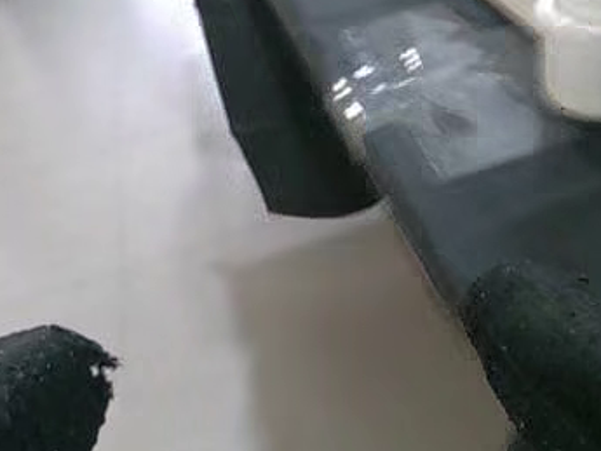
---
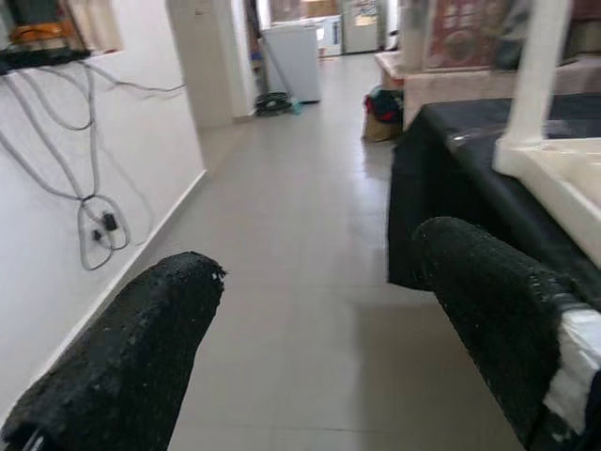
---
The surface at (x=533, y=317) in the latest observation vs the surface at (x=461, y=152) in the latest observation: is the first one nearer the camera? Yes.
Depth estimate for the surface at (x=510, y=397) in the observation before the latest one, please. 9.3 centimeters.
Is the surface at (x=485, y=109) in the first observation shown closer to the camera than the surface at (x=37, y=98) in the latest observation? Yes.
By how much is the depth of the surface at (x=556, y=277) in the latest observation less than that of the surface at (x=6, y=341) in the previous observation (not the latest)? 2.9 centimeters.
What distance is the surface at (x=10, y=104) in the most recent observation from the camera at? 99.1 centimeters.
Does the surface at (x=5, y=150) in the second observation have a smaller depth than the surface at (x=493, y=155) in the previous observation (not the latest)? No.
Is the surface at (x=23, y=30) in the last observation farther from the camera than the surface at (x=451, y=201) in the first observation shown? Yes.
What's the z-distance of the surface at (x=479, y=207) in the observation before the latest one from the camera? 24.9 centimeters.
